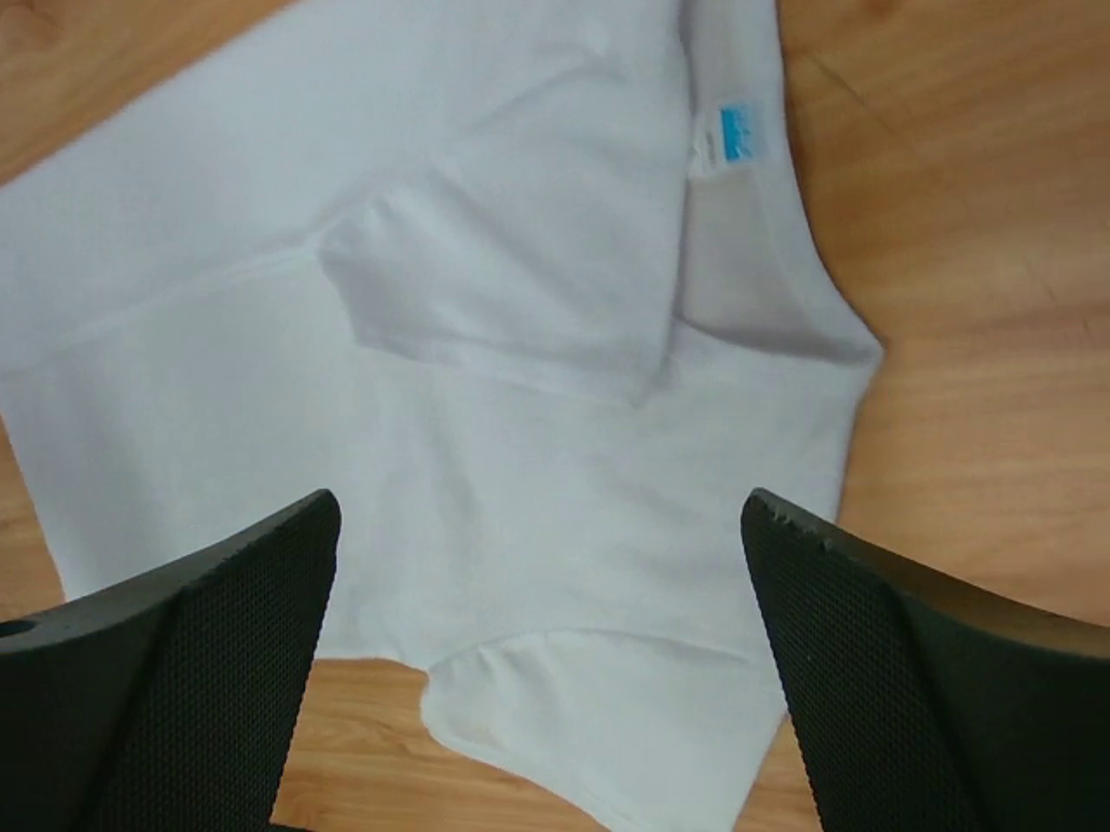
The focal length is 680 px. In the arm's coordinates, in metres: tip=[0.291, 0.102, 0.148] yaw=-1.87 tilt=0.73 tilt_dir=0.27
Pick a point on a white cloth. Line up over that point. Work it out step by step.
White cloth: pixel (541, 555)
Spot straight below the gripper: (694, 383)
Gap right in the picture ≈ -0.068 m
Gap up in the picture ≈ -0.090 m
Picture right, in the arm's axes = (cos(yaw), sin(yaw)) = (cos(-1.87), sin(-1.87)) = (-0.295, -0.956)
Picture up, in the arm's axes = (-sin(yaw), cos(yaw)) = (0.956, -0.295)
Move = gap right · picture right + gap up · picture up = -0.068 · (-0.295, -0.956) + (-0.090) · (0.956, -0.295) = (-0.066, 0.092) m
Goal = tip + move = (0.291, 0.102) + (-0.066, 0.092) = (0.225, 0.194) m
Length of the move = √((-0.066)² + 0.092²) = 0.113 m
Lined up before moving (within 0.02 m)? 0.113 ≥ 0.02, so no
